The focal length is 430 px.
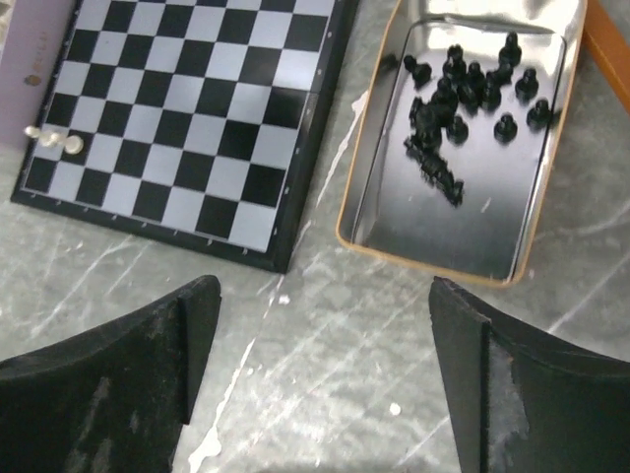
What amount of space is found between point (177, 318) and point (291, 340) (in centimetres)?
22.2

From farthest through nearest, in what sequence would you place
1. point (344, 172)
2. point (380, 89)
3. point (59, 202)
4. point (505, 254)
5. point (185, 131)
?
point (59, 202) > point (185, 131) > point (344, 172) > point (380, 89) > point (505, 254)

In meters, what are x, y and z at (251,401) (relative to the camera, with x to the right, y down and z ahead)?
(-0.048, 0.125, 0.327)

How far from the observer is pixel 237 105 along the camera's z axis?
350 millimetres

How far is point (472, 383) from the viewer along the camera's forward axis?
9.4 cm

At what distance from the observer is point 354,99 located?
1.108 ft

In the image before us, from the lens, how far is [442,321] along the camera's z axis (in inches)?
4.80

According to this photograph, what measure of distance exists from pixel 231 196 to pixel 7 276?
251 mm

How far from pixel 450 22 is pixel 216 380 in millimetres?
330

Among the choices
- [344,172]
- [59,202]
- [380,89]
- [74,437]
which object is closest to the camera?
[74,437]

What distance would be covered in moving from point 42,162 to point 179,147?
0.478ft

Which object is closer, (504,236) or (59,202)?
(504,236)

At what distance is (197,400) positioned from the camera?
34.1 cm

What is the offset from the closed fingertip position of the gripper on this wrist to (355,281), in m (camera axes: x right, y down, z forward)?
(0.027, 0.015, 0.166)

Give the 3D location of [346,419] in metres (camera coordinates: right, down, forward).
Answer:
(0.022, 0.130, 0.303)

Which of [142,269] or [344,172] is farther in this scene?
[142,269]

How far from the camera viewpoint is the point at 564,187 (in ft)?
0.920

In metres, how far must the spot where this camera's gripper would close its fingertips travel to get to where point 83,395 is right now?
0.089

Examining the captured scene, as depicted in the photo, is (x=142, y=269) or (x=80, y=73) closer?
(x=142, y=269)

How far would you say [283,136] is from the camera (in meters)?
0.333

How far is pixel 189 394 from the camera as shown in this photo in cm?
11.9

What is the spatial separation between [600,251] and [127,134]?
1.249 feet

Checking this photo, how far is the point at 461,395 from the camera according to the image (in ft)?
0.338

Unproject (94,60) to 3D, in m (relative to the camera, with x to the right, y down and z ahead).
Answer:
(-0.205, -0.163, 0.406)

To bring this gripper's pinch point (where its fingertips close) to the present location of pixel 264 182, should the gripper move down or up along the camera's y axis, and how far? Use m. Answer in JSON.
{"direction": "up", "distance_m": 0.059}

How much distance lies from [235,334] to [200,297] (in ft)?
0.726

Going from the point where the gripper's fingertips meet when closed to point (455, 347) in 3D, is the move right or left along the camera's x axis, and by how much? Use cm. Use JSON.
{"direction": "right", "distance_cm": 3.3}
